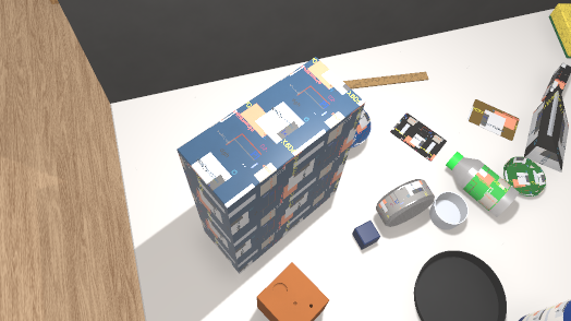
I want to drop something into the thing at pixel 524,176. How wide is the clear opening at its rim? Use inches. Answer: 2.8
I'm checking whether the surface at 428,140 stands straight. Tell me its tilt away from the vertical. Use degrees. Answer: 90
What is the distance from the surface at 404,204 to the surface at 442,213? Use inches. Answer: 4.4
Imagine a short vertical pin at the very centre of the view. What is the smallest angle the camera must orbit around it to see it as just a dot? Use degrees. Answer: 27
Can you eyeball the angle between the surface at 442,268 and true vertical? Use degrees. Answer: 90
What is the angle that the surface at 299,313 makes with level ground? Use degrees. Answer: 0
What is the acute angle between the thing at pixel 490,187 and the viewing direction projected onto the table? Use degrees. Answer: 48
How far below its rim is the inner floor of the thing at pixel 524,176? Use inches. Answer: 0.3
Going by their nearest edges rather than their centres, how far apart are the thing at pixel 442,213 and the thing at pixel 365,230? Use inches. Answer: 3.7
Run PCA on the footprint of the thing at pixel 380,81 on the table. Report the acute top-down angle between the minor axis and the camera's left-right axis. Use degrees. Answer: 76
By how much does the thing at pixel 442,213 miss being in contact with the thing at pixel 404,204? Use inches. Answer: 0.2
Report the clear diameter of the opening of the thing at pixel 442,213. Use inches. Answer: 2.0
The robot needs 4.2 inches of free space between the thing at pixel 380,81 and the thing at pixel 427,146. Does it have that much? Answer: No.
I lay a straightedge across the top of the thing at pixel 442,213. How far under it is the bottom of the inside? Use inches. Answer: 1.1
